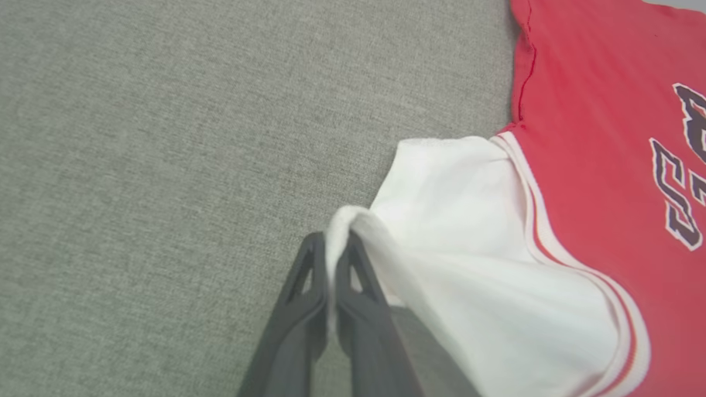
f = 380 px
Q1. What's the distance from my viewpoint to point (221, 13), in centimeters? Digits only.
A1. 20.0

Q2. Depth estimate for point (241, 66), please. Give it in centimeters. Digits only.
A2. 18.4

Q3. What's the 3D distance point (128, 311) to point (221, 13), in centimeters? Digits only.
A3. 15.4

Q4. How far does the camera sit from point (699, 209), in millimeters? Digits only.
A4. 213

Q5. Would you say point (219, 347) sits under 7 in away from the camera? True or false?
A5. true

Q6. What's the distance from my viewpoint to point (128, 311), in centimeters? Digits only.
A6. 12.8

